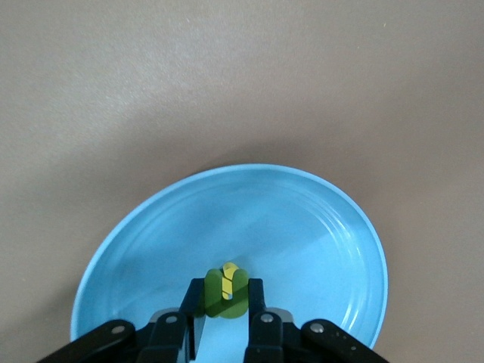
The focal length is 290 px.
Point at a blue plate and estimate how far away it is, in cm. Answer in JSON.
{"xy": [277, 221], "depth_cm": 19.2}
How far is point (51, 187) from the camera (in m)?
0.16
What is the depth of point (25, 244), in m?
0.17
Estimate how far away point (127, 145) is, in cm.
16.8
